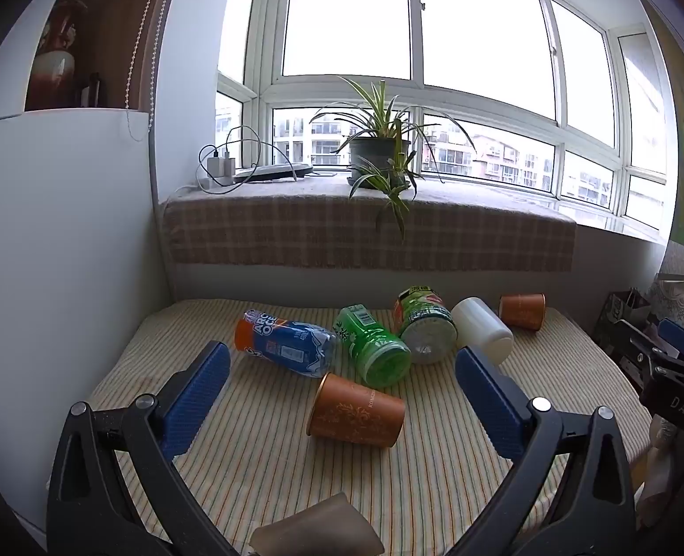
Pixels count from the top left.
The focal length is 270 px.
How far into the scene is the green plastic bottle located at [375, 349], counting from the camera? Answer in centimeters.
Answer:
Its depth is about 30.4 cm.
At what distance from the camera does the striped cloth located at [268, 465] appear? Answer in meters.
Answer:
It's 0.217 m away.
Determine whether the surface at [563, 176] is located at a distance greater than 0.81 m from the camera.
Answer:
Yes
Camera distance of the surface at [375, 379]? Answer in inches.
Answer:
Roughly 12.1 in.
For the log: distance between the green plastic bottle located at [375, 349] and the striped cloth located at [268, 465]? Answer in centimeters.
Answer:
Approximately 17.6 cm.
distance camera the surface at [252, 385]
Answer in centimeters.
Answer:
That's 31.6 cm.
